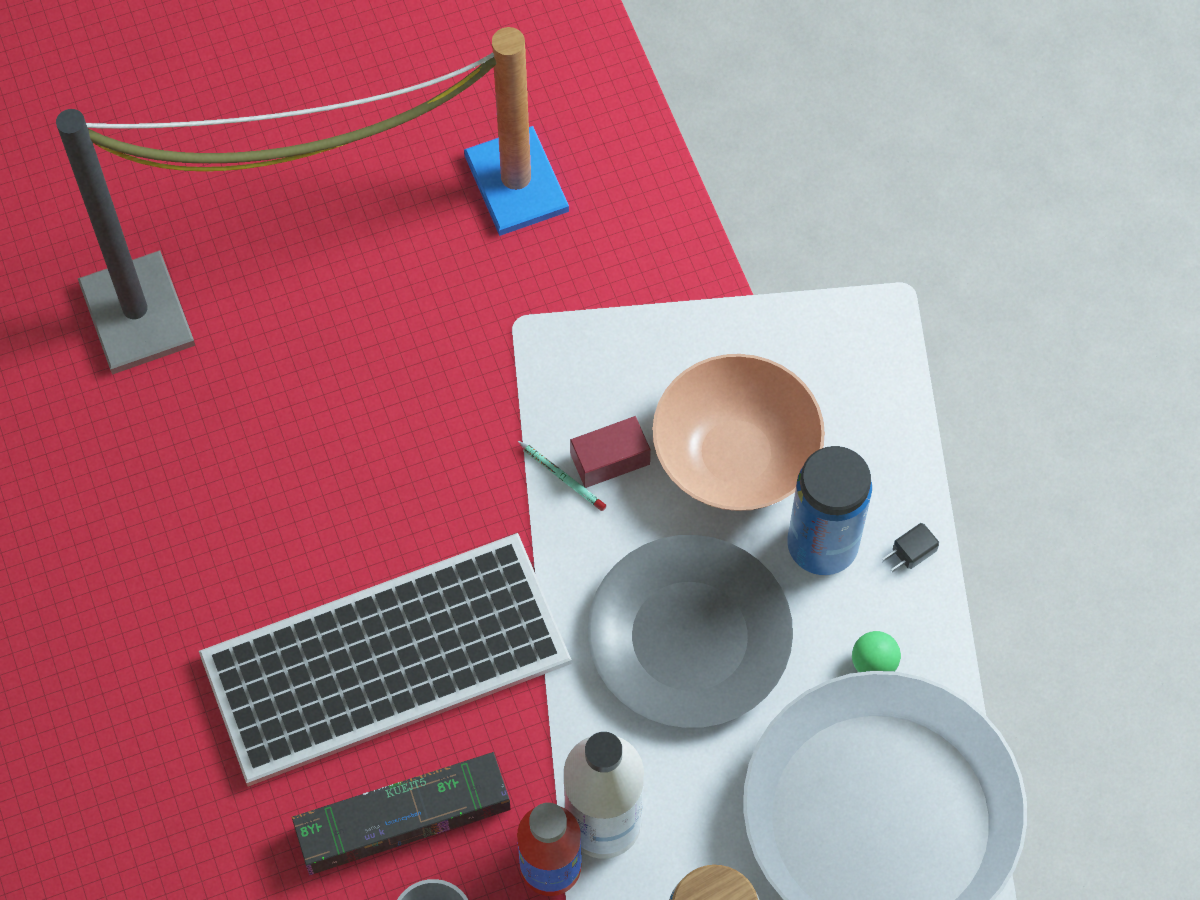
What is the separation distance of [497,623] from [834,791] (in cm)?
32.9

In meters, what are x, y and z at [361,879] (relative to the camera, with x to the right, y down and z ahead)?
(-0.203, 0.366, 2.278)

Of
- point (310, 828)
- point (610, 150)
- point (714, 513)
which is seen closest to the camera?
point (310, 828)

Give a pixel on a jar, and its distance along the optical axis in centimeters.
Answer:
(829, 510), 225.7 centimeters

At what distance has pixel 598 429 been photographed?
2.411 metres

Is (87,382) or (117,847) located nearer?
(117,847)

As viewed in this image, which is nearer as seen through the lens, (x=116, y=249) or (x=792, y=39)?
(x=116, y=249)

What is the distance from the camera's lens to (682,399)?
2431 millimetres

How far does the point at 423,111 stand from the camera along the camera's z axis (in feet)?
7.775

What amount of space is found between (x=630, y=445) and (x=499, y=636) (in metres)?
0.212

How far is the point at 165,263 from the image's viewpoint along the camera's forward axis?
2.522 meters

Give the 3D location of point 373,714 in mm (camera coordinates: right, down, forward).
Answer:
(-197, 230, 2322)

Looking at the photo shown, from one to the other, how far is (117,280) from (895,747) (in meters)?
0.811

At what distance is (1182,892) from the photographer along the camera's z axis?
3130mm

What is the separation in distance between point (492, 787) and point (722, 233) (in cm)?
59.4

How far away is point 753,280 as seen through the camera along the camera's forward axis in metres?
3.463

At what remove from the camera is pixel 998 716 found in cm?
321.9

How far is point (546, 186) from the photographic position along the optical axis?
2.539 metres

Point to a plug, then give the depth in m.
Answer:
[914,547], 2.380 m
